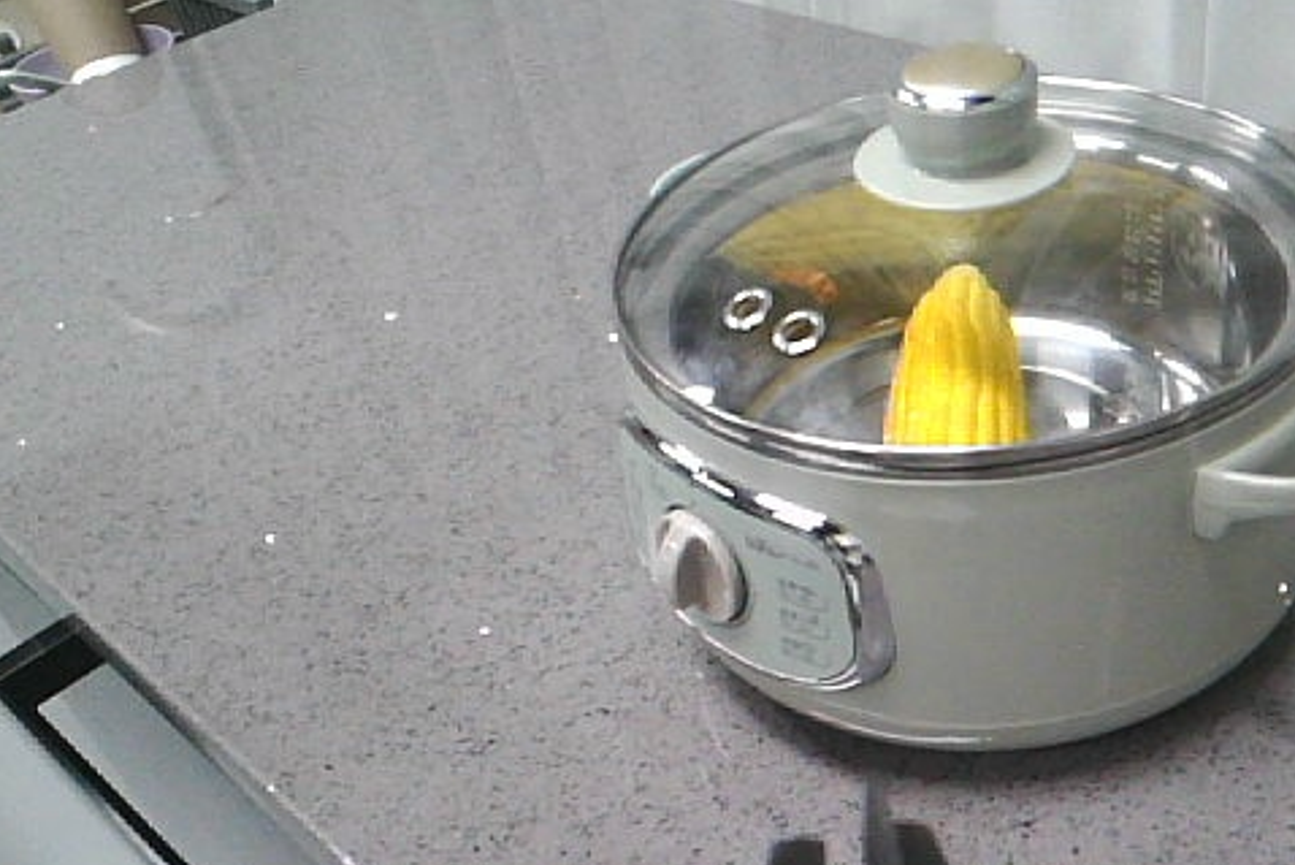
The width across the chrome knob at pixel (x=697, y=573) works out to 1.6 inches.
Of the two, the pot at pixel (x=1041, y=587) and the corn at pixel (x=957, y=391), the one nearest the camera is the pot.
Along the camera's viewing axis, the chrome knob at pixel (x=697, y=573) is 16.3 inches out.
